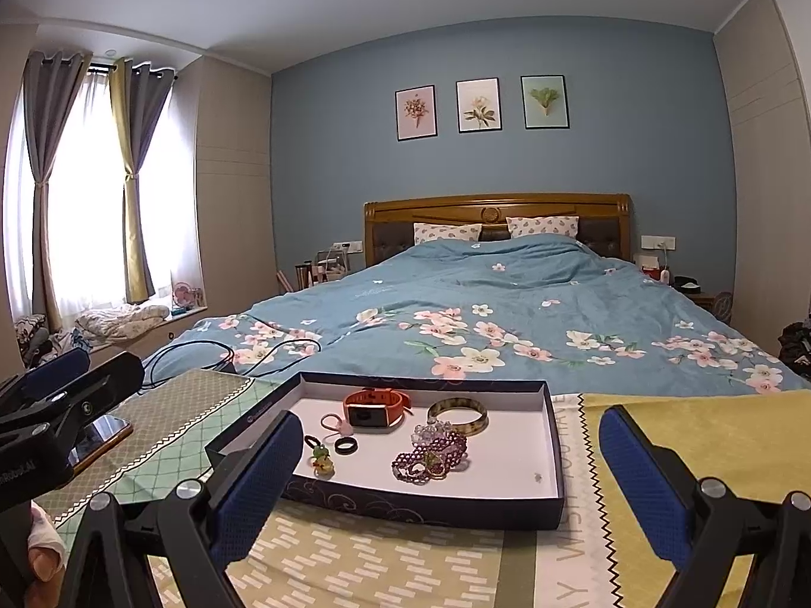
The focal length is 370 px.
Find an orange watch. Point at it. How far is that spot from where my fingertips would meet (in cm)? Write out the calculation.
Where the fingertips would meet: at (452, 413), depth ≈ 12.9 cm
Orange watch: at (369, 409), depth ≈ 35.6 cm
Ahead = object depth − fingertip depth = 35.6 − 12.9 = 22.7 cm
Right of the fingertips ≈ -8.2 cm
Down from the fingertips ≈ 6.1 cm
Distance = √(ahead² + right² + down²) = √(22.7² + (-8.2)² + 6.1²) = 24.9 cm
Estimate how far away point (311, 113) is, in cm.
252.2
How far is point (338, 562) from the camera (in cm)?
19.2
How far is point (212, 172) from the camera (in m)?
2.11
